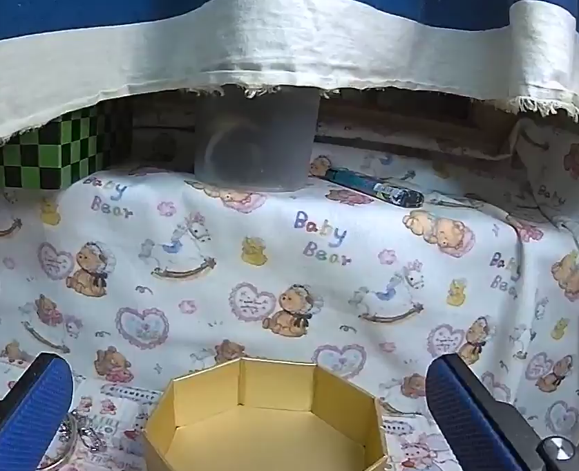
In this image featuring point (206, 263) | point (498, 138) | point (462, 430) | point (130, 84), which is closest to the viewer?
point (462, 430)

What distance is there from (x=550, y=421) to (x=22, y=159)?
1.441 ft

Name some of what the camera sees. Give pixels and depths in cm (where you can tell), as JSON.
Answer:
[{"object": "clear tub", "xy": [254, 148]}, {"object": "green checked box", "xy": [43, 155], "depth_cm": 20.5}, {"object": "silver ring", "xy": [85, 436]}, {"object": "pen", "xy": [375, 186], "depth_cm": 27.3}, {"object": "gold octagonal box", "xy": [264, 466], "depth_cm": 21.1}]

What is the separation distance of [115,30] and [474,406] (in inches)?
9.26

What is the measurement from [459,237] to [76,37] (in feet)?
0.800

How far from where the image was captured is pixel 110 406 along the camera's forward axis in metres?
0.240

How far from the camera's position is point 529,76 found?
16.7 centimetres

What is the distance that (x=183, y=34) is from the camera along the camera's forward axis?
19.9 cm

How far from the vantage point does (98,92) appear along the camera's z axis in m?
0.206

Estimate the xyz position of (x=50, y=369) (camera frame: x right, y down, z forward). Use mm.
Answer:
(-58, 33, 88)

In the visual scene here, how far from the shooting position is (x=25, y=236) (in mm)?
238

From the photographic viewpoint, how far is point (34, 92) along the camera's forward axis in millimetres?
170

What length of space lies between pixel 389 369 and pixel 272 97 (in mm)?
191

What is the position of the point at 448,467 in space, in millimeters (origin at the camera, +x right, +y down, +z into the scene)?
(104, 146, 227)

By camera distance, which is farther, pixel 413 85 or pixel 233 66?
pixel 413 85

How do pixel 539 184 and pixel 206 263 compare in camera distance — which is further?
pixel 539 184

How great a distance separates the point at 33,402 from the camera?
77 millimetres

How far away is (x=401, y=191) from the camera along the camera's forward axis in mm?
260
